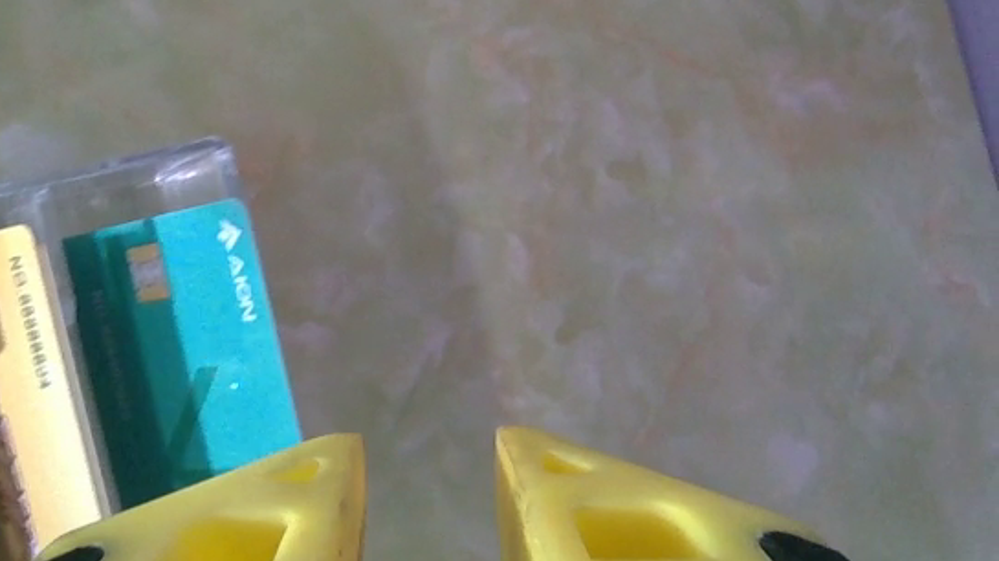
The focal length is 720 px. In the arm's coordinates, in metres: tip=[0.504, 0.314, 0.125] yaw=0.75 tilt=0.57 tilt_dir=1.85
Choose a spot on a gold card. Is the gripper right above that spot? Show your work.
Gold card: at (2, 417)
Spot straight below the gripper: (320, 348)
Offset right in the picture ≈ -0.067 m
Offset up in the picture ≈ -0.003 m
Picture right, in the arm's axes = (cos(yaw), sin(yaw)) = (cos(0.75), sin(0.75)) = (0.732, 0.682)
Picture up, in the arm's axes = (-sin(yaw), cos(yaw)) = (-0.682, 0.732)
Move = offset right · picture right + offset up · picture up = -0.067 · (0.732, 0.682) + (-0.003) · (-0.682, 0.732) = (-0.047, -0.048) m
New position = tip + move = (0.504, 0.314) + (-0.047, -0.048) = (0.457, 0.266) m
Distance to move = √((-0.047)² + (-0.048)²) = 0.067 m
Lined up (within 0.02 m)? 0.067 ≥ 0.02, so no
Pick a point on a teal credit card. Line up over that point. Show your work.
Teal credit card: at (178, 334)
Spot straight below the gripper: (320, 348)
Offset right in the picture ≈ -0.034 m
Offset up in the picture ≈ 0.013 m
Picture right, in the arm's axes = (cos(yaw), sin(yaw)) = (cos(0.75), sin(0.75)) = (0.732, 0.682)
Picture up, in the arm's axes = (-sin(yaw), cos(yaw)) = (-0.682, 0.732)
Move = offset right · picture right + offset up · picture up = -0.034 · (0.732, 0.682) + 0.013 · (-0.682, 0.732) = (-0.034, -0.014) m
New position = tip + move = (0.504, 0.314) + (-0.034, -0.014) = (0.470, 0.300) m
Distance to move = √((-0.034)² + (-0.014)²) = 0.037 m
Already lined up (within 0.02 m)? 0.037 ≥ 0.02, so no
